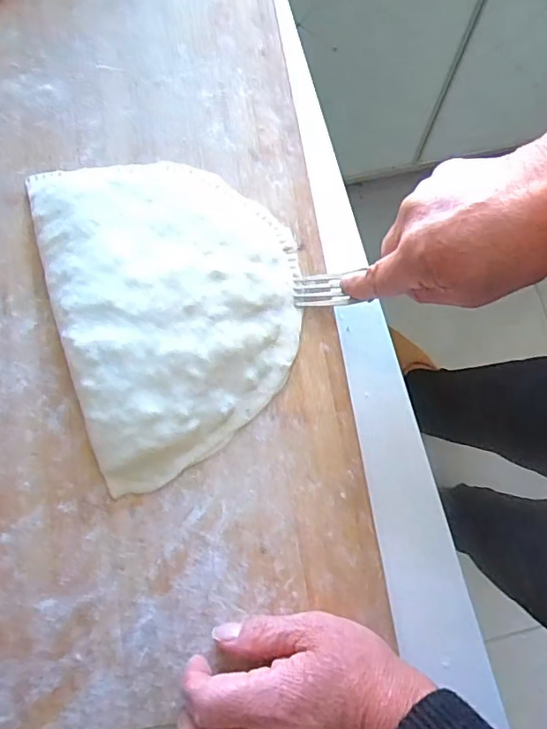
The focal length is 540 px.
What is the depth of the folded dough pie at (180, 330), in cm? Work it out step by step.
Edges: (155, 162), (155, 490)
Physical size ≈ 21.8 cm
Apparent size = 490 - 162 = 328 px
Depth = focal length · physical size / apparent size = 540 · 21.8 / 328 = 35.9 cm
